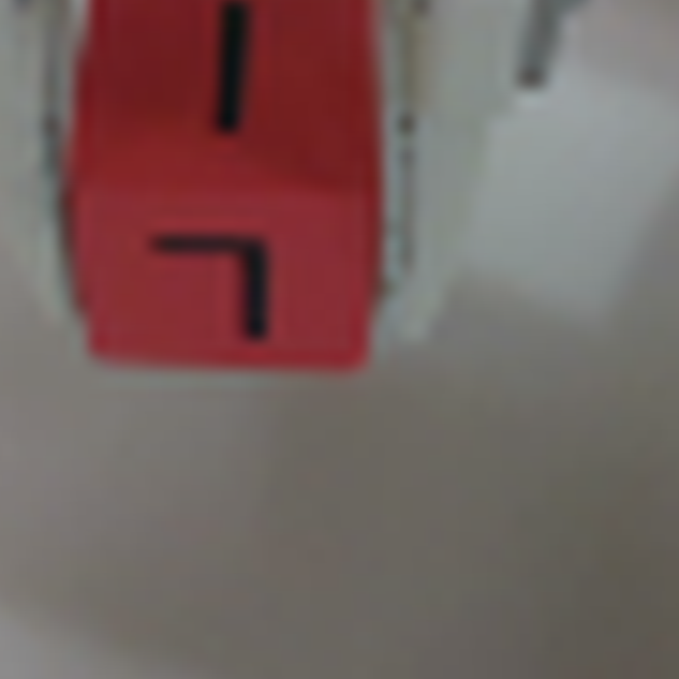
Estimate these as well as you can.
The spot at pixel (140, 376) lies at roughly 0.228 meters from the camera.
The spot at pixel (258, 524) appears at a camera distance of 0.218 meters.
The camera is separated from the spot at pixel (376, 420) by 0.227 meters.
Measured in 3D, the distance from the spot at pixel (332, 612) to the spot at pixel (450, 656) is 0.017 meters.
From the spot at pixel (140, 376) to the spot at pixel (509, 656) it is 0.065 meters.
The distance from the camera to the spot at pixel (332, 612) is 0.213 meters.
The z-distance from the camera to the spot at pixel (66, 524) is 0.217 meters.
The distance from the spot at pixel (66, 524) to the spot at pixel (258, 524) is 0.027 meters.
